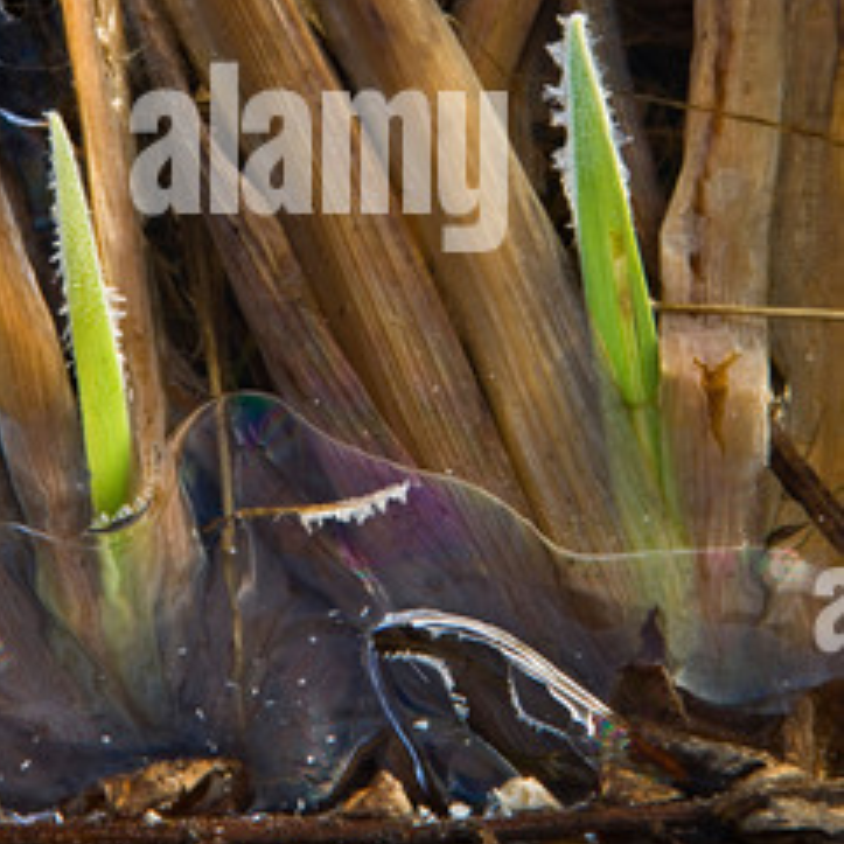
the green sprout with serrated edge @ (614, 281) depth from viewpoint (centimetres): 34.7
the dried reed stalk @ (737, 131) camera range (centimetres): 37.9
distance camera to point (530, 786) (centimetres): 33.2
